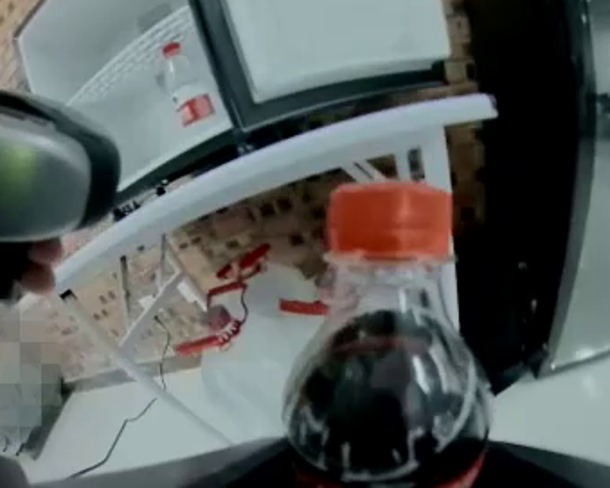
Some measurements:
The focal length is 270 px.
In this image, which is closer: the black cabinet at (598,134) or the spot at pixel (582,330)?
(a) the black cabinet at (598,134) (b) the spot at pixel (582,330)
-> (a)
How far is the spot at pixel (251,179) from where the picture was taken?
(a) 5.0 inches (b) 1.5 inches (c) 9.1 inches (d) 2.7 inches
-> (c)
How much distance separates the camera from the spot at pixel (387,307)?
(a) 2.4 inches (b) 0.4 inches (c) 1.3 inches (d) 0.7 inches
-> (a)
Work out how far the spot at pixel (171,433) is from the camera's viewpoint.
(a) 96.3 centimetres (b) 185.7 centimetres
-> (a)
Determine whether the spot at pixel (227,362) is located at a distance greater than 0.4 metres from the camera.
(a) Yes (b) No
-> (a)
